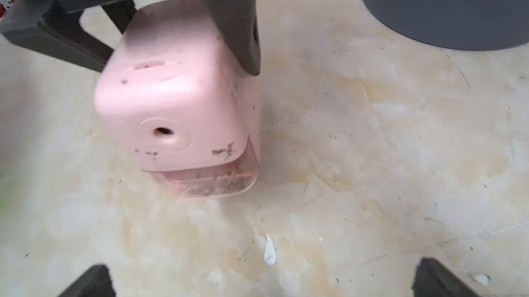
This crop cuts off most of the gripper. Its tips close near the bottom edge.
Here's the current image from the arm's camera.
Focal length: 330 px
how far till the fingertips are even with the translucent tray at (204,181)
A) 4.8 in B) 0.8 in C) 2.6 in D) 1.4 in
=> C
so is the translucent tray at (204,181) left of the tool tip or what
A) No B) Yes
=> B
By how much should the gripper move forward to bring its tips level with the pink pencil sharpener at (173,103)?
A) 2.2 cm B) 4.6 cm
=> B
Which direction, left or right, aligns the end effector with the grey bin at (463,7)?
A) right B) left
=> A
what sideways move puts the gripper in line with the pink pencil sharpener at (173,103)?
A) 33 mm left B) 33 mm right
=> A
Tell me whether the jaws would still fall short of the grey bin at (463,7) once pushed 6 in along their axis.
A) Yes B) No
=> A
